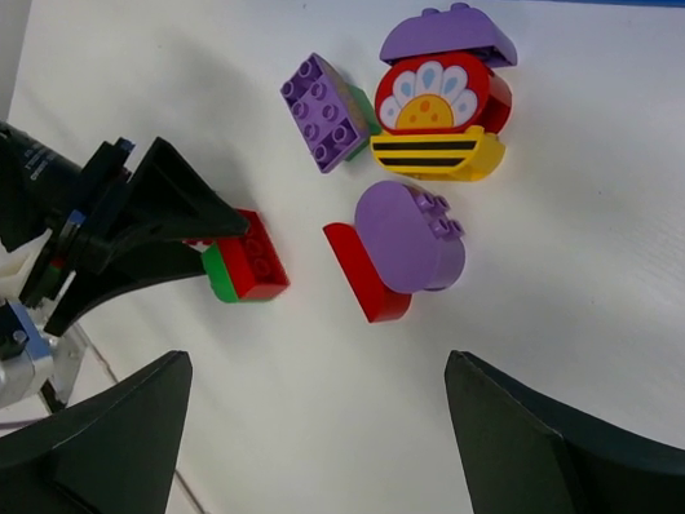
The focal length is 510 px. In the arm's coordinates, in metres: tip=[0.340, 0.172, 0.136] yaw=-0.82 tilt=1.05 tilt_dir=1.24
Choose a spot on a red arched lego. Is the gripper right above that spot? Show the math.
Red arched lego: pixel (381, 304)
Spot straight below the gripper: (499, 334)
Gap right in the picture ~ -0.054 m
Gap up in the picture ~ 0.016 m
Picture right, in the arm's axes = (cos(yaw), sin(yaw)) = (cos(-0.82), sin(-0.82)) = (0.682, -0.731)
Picture up, in the arm's axes = (-sin(yaw), cos(yaw)) = (0.731, 0.682)
Move = gap right * picture right + gap up * picture up = -0.054 * (0.682, -0.731) + 0.016 * (0.731, 0.682) = (-0.025, 0.050) m
New position = tip + move = (0.340, 0.172) + (-0.025, 0.050) = (0.315, 0.222) m
Length of the move = sqrt((-0.025)**2 + 0.050**2) = 0.056 m
Lined up (within 0.02 m)? 0.056 >= 0.02, so no
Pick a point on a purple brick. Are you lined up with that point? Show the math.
Purple brick: pixel (412, 242)
Spot straight below the gripper: (499, 334)
Gap right in the picture ~ -0.033 m
Gap up in the picture ~ 0.048 m
Picture right, in the arm's axes = (cos(yaw), sin(yaw)) = (cos(-0.82), sin(-0.82)) = (0.682, -0.731)
Picture up, in the arm's axes = (-sin(yaw), cos(yaw)) = (0.731, 0.682)
Move = gap right * picture right + gap up * picture up = -0.033 * (0.682, -0.731) + 0.048 * (0.731, 0.682) = (0.013, 0.057) m
New position = tip + move = (0.340, 0.172) + (0.013, 0.057) = (0.353, 0.229) m
Length of the move = sqrt(0.013**2 + 0.057**2) = 0.058 m
Lined up (within 0.02 m)? 0.058 >= 0.02, so no
